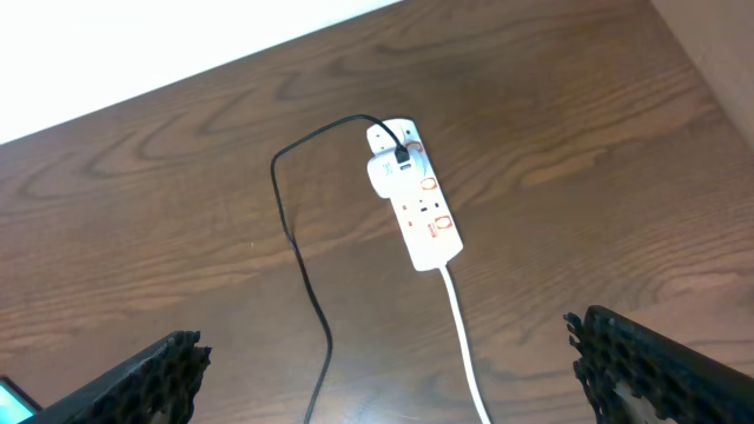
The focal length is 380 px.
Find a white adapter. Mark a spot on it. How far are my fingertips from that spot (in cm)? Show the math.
Where the fingertips would meet: at (372, 350), depth ≈ 9.5 cm
White adapter: at (404, 181), depth ≈ 46.5 cm
Forward = object depth − fingertip depth = 46.5 − 9.5 = 37.0 cm
Right of the fingertips ≈ 3.8 cm
Down from the fingertips ≈ -6.9 cm
Total distance = √(forward² + right² + down²) = √(37.0² + 3.8² + (-6.9)²) = 37.8 cm
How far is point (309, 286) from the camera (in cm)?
50.0
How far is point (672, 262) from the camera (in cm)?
44.8
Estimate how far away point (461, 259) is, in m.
0.483
